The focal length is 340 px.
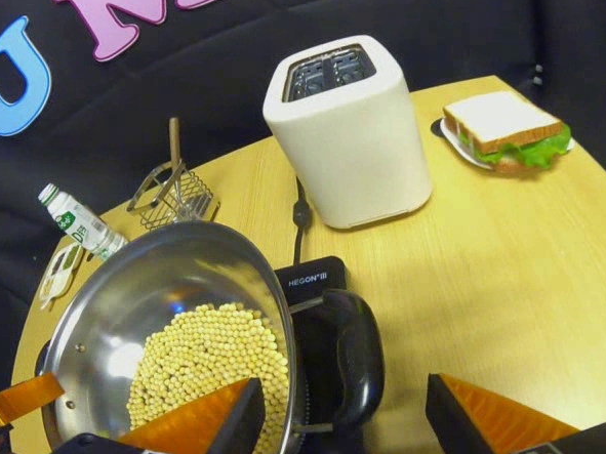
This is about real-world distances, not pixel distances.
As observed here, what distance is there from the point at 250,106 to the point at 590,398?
78.4 centimetres

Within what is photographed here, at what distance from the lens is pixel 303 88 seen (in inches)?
12.29

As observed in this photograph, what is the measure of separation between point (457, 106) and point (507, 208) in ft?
0.547

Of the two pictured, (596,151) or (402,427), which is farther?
(596,151)

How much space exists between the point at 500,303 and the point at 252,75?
66.2 cm

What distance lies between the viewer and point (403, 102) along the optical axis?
240 millimetres

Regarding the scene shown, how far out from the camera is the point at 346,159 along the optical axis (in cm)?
27.3

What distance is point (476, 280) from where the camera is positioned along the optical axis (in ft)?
0.804

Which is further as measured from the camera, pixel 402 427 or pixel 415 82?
pixel 415 82

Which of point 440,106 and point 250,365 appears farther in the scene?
point 440,106

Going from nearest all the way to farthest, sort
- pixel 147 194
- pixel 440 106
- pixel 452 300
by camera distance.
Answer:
pixel 452 300 < pixel 440 106 < pixel 147 194

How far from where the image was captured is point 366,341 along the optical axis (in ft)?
0.429

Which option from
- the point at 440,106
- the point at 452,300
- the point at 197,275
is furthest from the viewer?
the point at 440,106

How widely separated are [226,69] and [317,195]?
0.496m

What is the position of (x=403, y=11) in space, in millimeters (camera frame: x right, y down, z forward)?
(191, -520, 522)

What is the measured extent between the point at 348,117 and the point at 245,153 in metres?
0.392

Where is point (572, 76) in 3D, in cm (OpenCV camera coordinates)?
(64.3, -44.4, 51.3)

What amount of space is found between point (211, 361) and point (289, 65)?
37.4 centimetres

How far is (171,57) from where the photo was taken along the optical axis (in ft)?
1.879

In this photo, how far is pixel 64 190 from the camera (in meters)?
0.778

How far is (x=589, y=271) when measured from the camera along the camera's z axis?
0.629ft

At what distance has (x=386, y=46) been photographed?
58.9 centimetres

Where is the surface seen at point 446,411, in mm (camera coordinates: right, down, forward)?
(55, 83, 100)
